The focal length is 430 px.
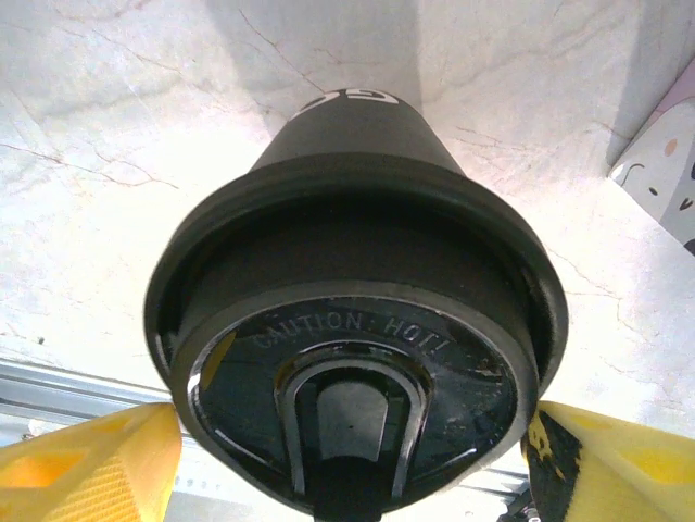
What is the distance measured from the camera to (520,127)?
170 millimetres

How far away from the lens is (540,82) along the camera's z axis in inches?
6.27

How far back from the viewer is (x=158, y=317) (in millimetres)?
83

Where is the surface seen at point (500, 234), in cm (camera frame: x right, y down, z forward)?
(2.7, -0.5, 7.3)

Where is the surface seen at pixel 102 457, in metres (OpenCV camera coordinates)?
(-0.038, 0.031, 0.067)

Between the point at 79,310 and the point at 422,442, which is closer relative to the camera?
the point at 422,442

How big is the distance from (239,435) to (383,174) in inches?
2.49

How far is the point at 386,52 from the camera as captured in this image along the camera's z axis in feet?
0.508

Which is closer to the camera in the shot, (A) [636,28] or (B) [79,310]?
(A) [636,28]

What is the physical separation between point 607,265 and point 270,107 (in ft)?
0.578

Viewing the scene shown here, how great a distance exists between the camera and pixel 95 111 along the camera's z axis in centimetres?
17.0

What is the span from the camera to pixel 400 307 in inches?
2.72

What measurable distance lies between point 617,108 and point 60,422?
38.1cm

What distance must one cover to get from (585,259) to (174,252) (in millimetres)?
199

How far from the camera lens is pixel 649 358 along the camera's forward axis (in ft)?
0.816

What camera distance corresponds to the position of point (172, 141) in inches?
6.96

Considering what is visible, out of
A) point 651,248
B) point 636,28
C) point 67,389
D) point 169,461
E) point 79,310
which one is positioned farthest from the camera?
point 67,389

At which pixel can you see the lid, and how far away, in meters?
(357, 359), 0.075 meters
